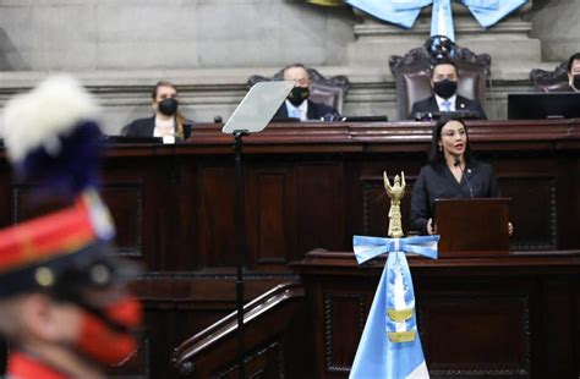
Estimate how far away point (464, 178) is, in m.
13.28
